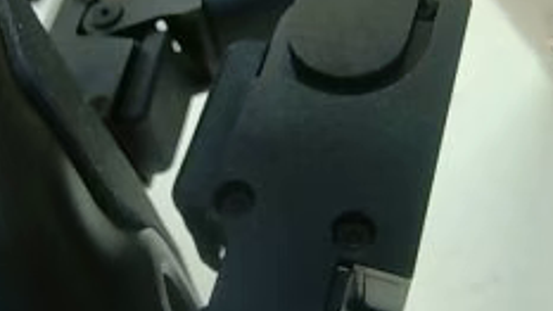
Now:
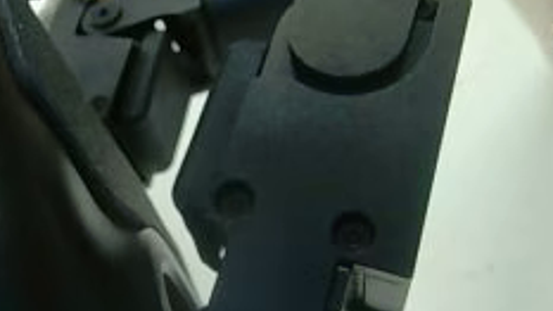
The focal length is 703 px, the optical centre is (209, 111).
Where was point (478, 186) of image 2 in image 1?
[479, 197]
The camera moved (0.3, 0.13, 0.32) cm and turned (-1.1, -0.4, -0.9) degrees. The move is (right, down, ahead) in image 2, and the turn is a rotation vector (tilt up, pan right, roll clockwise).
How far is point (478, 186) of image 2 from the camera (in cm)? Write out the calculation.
Match in image 1: (479, 197)
Lens distortion: small
With the camera's turn undone = (479, 197) rotated by (1.1, 0.4, 0.9) degrees = (483, 188)
Disparity in x = 483 - 478 = 5 px, too small to triangulate
Depth ≈ 26.0 cm
